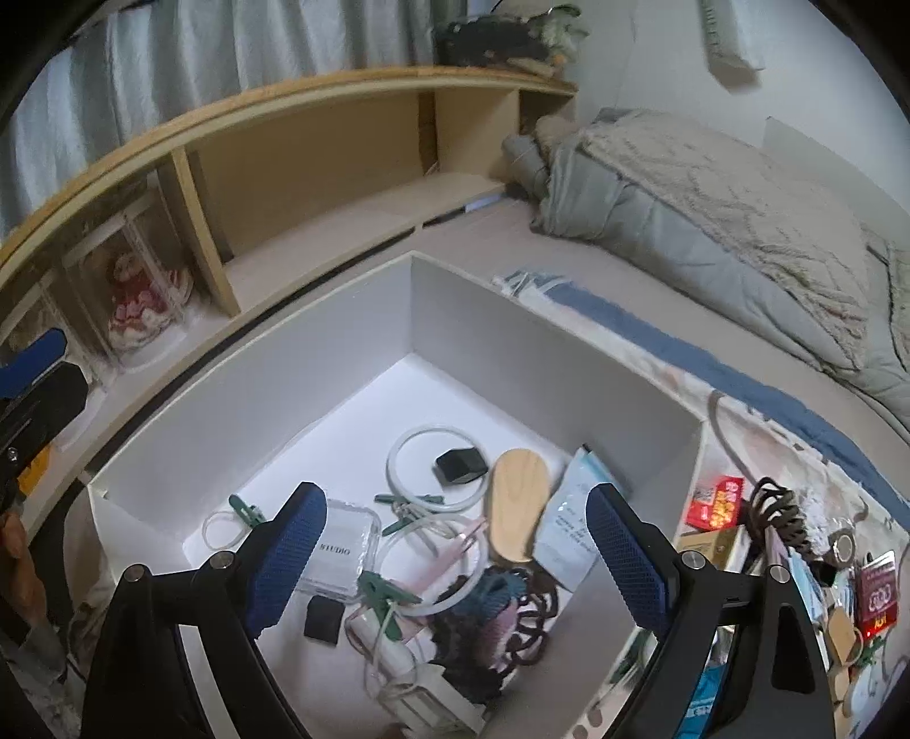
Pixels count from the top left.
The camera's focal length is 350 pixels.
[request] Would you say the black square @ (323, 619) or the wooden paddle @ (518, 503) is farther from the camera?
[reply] The wooden paddle sits farther back.
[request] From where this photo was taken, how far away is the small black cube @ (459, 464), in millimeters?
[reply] It's about 260 millimeters away.
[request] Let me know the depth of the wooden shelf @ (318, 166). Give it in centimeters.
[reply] That's 58.7 centimeters.
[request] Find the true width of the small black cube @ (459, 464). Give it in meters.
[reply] About 0.035 meters, judging by the image.
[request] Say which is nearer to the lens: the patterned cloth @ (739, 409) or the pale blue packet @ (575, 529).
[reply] The pale blue packet is nearer.
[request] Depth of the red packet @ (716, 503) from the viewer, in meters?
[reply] Estimated at 0.240 meters.
